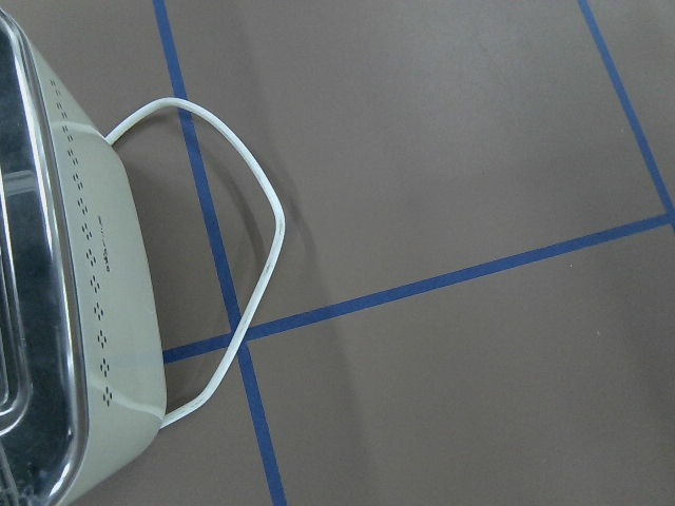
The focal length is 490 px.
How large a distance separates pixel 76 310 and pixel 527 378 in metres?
0.342

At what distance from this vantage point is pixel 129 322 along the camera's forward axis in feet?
0.935

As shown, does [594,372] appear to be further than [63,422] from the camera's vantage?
Yes

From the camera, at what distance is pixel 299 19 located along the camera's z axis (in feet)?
1.475

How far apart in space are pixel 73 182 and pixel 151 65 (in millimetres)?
226

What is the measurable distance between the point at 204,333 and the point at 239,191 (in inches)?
4.74

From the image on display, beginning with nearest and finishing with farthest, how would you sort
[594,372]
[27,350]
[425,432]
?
[27,350]
[425,432]
[594,372]

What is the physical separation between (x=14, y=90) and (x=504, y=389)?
384mm

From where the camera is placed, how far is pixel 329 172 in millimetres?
423

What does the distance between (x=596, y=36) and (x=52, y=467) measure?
557 millimetres

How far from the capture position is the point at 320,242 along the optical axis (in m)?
0.410

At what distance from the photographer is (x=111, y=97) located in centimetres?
41.5

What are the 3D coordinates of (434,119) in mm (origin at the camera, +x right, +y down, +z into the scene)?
(87, -123, 444)

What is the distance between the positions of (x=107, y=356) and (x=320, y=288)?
19.2 cm

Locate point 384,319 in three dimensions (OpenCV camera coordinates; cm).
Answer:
(3.9, 5.3, 40.2)

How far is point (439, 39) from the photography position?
46.1cm

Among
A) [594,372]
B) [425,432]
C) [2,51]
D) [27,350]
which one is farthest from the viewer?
[594,372]

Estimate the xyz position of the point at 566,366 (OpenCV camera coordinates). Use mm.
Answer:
(193, 94, 411)

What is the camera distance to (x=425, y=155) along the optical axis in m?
0.436

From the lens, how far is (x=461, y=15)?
47.0cm

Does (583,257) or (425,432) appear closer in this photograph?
(425,432)

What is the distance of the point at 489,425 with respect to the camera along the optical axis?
394 millimetres

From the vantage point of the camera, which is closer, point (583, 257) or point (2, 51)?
point (2, 51)
